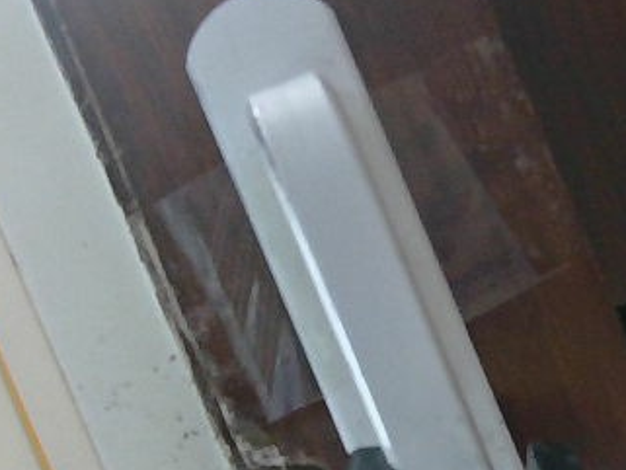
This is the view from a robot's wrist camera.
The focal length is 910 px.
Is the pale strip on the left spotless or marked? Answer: It is marked with small dark specks.
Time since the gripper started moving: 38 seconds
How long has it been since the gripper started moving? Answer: 38 seconds
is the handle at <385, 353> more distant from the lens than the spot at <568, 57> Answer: no
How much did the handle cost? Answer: The photo can't tell me what it cost.
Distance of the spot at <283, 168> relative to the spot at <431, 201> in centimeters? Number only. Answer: 4.5
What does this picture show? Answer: It shows a close-up of a silvery handle on a rounded plate against a dark brown wood-like surface, with a pale strip along the left side.
